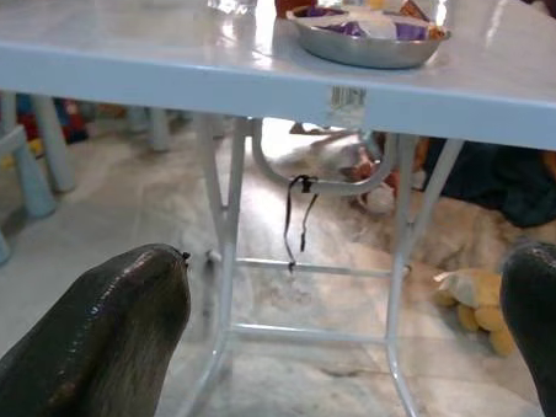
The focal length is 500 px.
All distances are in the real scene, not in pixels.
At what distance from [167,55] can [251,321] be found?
844mm

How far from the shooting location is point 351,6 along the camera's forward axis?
0.62 meters

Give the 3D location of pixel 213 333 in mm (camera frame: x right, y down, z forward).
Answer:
(-147, 290, 1151)

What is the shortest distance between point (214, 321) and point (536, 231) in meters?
1.09

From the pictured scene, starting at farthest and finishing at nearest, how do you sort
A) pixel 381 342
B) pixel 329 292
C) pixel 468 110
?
pixel 329 292 → pixel 381 342 → pixel 468 110

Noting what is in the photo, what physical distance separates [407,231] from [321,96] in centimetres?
55.9

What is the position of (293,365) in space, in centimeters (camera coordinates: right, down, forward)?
(3.4, 34.6, 107.8)

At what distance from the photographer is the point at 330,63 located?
0.47 meters

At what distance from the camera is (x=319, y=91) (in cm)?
42.5

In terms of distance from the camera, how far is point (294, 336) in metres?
1.14

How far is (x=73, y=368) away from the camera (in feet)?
0.20

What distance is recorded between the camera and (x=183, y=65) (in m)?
0.43

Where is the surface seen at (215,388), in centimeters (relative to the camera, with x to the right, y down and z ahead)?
(-12.8, 37.2, 102.5)

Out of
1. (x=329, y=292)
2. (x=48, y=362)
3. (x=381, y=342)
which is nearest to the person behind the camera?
(x=48, y=362)

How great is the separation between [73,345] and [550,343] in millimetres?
74

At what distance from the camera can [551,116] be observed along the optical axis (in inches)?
16.29

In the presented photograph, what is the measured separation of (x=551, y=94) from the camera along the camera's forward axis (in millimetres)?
435

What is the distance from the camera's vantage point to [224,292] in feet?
3.28

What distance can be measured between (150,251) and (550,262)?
0.07 meters

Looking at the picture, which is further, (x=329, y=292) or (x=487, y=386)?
(x=329, y=292)

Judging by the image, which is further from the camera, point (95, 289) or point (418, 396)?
point (418, 396)

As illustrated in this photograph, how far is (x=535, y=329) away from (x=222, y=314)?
0.96 m
